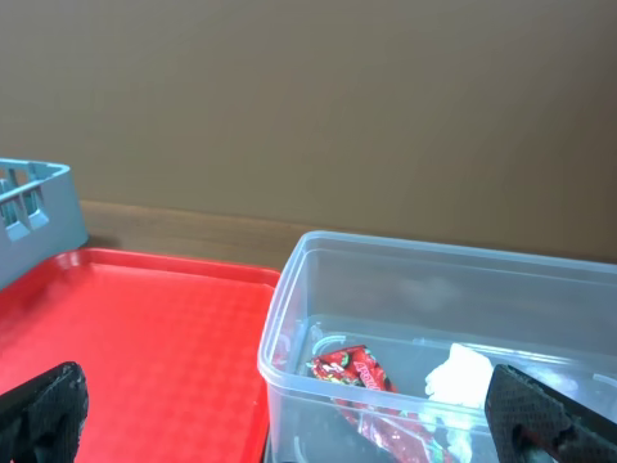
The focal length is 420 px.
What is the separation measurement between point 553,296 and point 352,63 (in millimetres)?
358

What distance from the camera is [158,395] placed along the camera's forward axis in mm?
318

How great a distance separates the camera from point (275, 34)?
53.4 cm

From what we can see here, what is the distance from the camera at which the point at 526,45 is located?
0.51 m

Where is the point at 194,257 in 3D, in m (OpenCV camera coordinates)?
(-0.144, 0.033, 0.520)

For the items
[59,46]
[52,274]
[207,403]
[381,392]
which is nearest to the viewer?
[381,392]

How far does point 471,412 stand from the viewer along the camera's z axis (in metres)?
0.20

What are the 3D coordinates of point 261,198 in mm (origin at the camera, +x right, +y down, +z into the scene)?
(-72, -50, 634)

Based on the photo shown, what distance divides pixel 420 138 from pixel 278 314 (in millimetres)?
394

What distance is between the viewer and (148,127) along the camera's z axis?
608 mm

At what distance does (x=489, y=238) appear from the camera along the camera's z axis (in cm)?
61.7

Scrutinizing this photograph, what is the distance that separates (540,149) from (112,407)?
56.8cm

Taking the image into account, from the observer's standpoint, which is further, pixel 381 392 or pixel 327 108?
pixel 327 108

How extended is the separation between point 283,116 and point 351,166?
119 mm

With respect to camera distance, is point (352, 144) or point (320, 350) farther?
point (352, 144)

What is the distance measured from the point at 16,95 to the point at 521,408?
30.04 inches

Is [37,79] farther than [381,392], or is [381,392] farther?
[37,79]

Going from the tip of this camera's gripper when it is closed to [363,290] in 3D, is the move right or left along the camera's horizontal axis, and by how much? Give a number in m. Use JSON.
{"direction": "right", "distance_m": 0.055}

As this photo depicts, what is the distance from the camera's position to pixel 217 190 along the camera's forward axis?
638mm

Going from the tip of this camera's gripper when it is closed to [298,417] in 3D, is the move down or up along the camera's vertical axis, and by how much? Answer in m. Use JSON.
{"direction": "down", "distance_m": 0.066}

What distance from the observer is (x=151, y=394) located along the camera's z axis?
1.046 feet

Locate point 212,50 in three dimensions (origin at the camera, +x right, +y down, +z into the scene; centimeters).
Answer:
(-12.9, -24.3, 55.1)

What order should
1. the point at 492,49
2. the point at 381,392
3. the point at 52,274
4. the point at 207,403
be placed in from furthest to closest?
the point at 492,49 > the point at 52,274 > the point at 207,403 > the point at 381,392

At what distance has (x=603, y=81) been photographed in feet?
1.69

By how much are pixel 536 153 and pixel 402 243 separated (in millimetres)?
317

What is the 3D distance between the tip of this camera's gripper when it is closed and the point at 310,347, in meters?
0.29

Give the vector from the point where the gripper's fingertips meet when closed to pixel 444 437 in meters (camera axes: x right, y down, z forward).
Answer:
(0.072, 0.068, 0.115)
